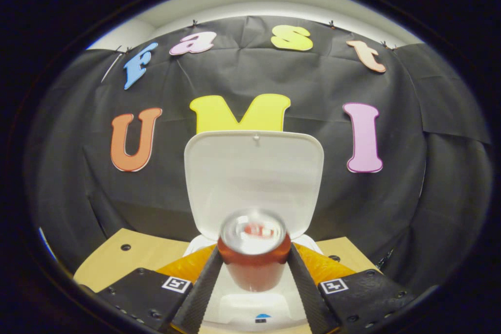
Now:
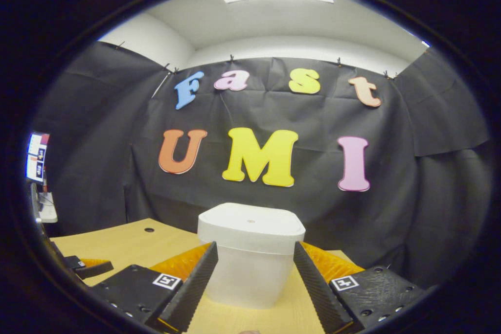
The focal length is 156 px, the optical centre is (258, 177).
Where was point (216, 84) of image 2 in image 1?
[172, 50]
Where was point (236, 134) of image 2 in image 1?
[200, 105]
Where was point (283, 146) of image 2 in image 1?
[271, 115]
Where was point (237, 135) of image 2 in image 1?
[202, 107]
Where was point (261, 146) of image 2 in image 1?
[238, 118]
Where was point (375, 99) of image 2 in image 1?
[379, 65]
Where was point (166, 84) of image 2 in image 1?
[115, 66]
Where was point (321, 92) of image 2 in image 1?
[314, 49]
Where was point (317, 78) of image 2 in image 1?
[308, 36]
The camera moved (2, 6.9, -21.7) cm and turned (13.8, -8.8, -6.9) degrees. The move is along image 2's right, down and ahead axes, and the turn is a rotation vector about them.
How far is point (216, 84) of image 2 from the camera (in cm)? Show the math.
Same point in image 1: (172, 50)
Lens distortion: too large to triangulate
Depth ≈ 83.4 cm
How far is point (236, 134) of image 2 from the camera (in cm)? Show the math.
Same point in image 1: (200, 105)
Lens distortion: too large to triangulate
Depth ≈ 77.8 cm
